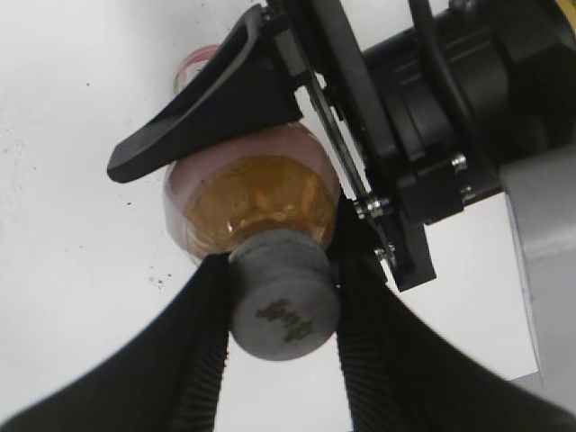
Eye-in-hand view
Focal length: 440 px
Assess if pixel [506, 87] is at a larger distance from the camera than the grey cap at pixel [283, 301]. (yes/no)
Yes
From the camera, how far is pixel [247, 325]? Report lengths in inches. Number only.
4.0
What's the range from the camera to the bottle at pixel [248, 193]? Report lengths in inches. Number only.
5.1
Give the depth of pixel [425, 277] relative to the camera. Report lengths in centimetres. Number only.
19.3
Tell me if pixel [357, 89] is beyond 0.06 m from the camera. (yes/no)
Yes
